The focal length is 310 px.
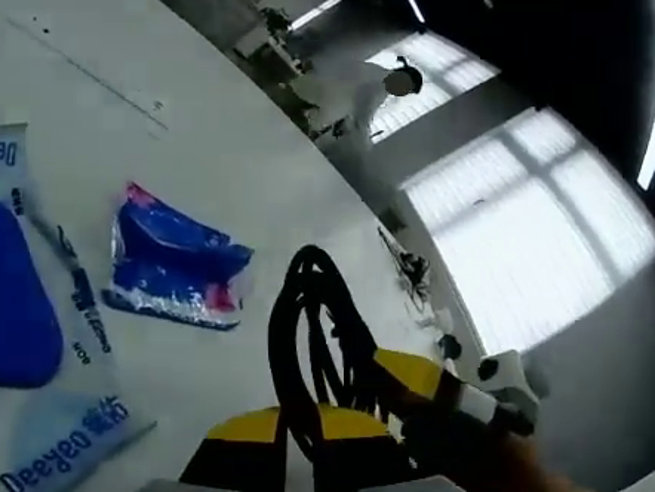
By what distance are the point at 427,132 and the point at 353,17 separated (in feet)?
12.028

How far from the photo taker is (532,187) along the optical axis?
2136mm

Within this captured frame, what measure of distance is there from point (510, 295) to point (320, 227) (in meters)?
1.893

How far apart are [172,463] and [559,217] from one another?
2.624 meters

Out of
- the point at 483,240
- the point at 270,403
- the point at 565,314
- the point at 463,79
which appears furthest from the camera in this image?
the point at 463,79

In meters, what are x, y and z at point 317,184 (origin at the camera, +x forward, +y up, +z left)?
(0.826, 0.164, 0.024)

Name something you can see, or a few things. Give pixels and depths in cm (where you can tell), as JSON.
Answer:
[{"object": "coiled black cable", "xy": [317, 340]}, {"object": "white table", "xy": [245, 154], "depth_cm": 50.6}]

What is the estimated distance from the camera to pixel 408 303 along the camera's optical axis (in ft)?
3.557

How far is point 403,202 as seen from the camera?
271.4 cm

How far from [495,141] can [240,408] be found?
3.010 metres

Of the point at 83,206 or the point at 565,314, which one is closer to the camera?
the point at 83,206

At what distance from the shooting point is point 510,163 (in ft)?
7.644

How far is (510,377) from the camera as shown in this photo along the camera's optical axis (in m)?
0.219

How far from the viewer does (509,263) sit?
2.045 metres

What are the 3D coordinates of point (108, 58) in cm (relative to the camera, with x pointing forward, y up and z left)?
(28.2, 25.8, 27.8)

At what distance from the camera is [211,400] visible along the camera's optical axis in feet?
0.652

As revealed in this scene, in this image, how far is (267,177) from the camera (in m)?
0.537

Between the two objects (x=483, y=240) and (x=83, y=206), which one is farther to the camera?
(x=483, y=240)
